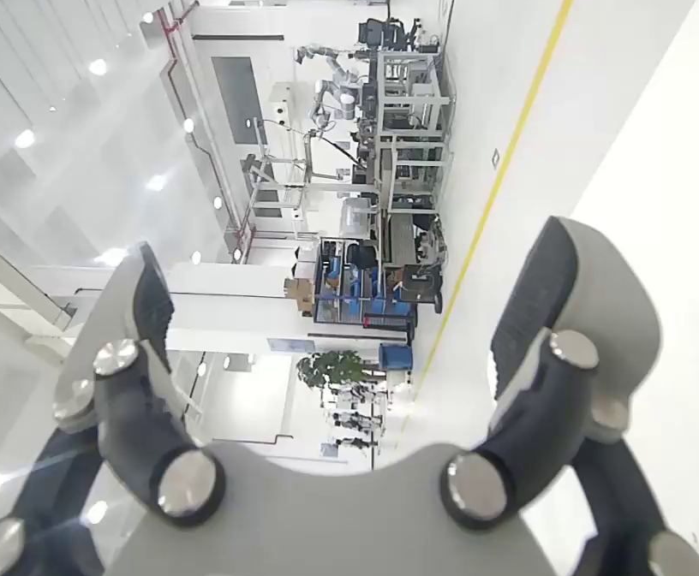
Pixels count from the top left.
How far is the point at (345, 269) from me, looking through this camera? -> 5.58 m
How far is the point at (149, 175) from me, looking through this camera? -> 6.00 m
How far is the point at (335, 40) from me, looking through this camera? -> 5.70 m
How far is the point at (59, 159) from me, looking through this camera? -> 4.50 m
